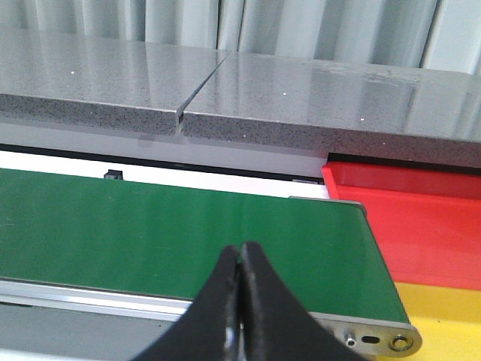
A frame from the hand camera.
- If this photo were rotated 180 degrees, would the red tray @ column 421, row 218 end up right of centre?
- No
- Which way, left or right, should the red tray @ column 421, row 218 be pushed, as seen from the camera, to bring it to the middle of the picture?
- Left
